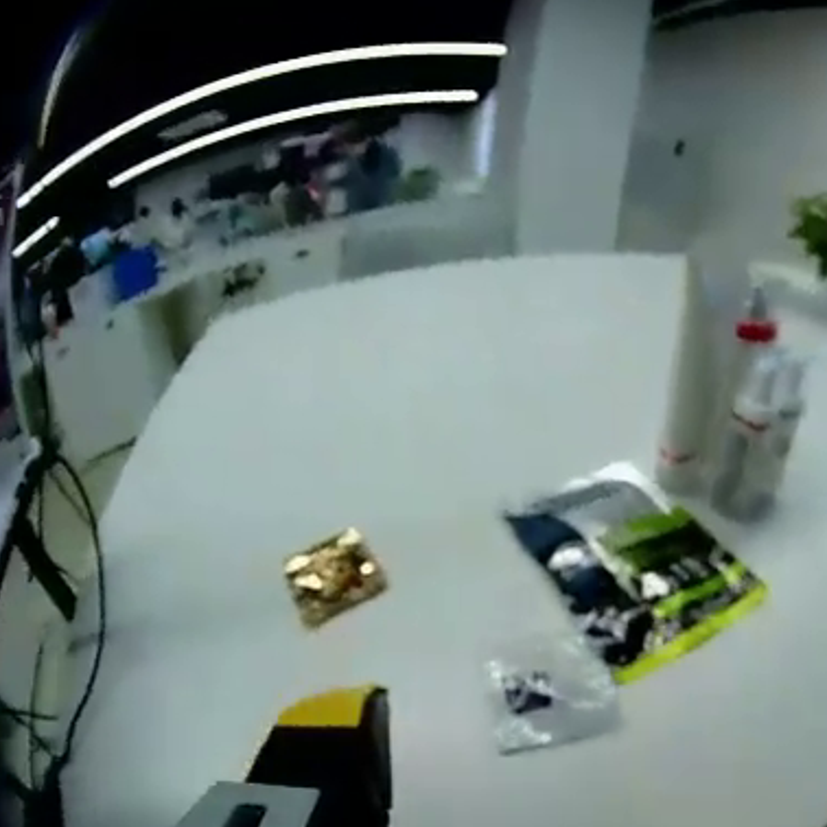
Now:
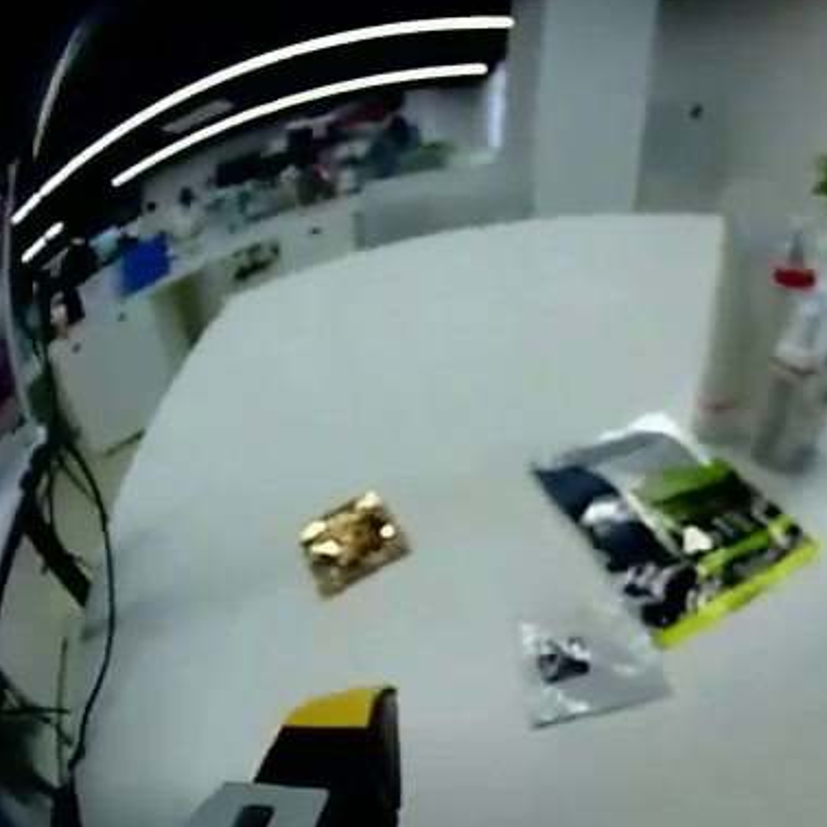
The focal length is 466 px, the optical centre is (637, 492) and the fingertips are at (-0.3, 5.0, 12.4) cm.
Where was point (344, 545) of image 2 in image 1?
[326, 580]
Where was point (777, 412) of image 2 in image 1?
[735, 464]
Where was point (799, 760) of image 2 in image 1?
[751, 789]
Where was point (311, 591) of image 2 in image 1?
[295, 622]
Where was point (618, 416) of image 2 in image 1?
[586, 463]
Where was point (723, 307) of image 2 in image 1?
[686, 361]
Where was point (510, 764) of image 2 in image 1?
[482, 787]
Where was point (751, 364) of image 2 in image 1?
[712, 416]
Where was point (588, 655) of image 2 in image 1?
[551, 690]
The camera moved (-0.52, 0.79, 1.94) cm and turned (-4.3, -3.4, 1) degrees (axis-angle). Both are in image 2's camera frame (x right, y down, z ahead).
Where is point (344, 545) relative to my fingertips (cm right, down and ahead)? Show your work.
In image 1: (326, 580)
Lens distortion: too large to triangulate
Depth by eye ≈ 24.1 cm
Right of the camera ≈ -17.8 cm
Down from the camera ≈ 3.2 cm
Offset = (right, down, depth) - fingertips = (-17.8, 3.2, 24.1) - (-0.3, 5.0, 12.4) = (-17.5, -1.8, 11.7) cm
Would the fingertips close on that exact spot? no
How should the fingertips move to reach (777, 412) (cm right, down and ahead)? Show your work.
In image 1: (735, 464)
Lens distortion: too large to triangulate
Depth by eye ≈ 29.2 cm
Right of the camera ≈ 9.2 cm
Down from the camera ≈ -5.3 cm
Offset = (right, down, depth) - fingertips = (9.2, -5.3, 29.2) - (-0.3, 5.0, 12.4) = (9.5, -10.3, 16.8) cm
Would the fingertips close on that exact spot? no
